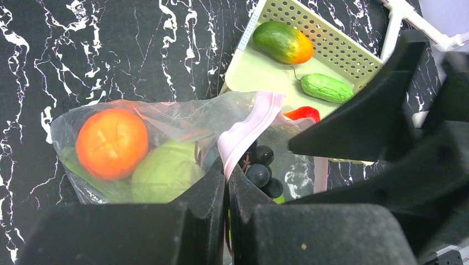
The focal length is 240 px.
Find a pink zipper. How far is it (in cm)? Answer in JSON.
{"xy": [249, 125], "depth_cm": 12.4}
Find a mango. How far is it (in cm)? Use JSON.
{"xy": [282, 42], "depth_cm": 41.9}
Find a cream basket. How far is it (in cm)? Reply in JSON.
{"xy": [354, 52], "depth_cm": 45.1}
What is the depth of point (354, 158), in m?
0.198
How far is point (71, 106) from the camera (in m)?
0.340
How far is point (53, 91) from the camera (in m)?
0.335
